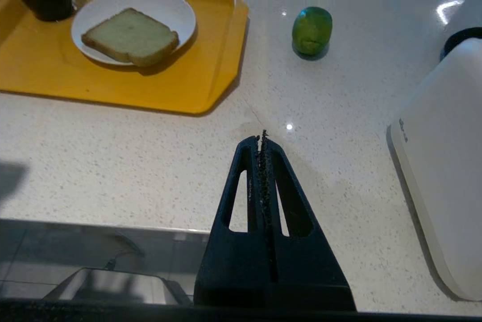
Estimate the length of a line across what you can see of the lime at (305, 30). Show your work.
Physical size ≈ 6.1 cm
Edge pixels: (292, 28), (330, 36)
Size in pixels = √((330 - 292)² + (36 - 28)²) = 39 px
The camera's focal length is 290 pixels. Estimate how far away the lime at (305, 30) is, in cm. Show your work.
Depth = focal length · physical size / size in pixels = 290 · 6.1 / 39 = 45.4 cm
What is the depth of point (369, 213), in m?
0.346
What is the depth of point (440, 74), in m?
0.290
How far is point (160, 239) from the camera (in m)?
0.341
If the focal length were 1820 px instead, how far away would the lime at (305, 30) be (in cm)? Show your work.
Depth = focal length · physical size / size in pixels = 1820 · 6.1 / 39 = 284.7 cm
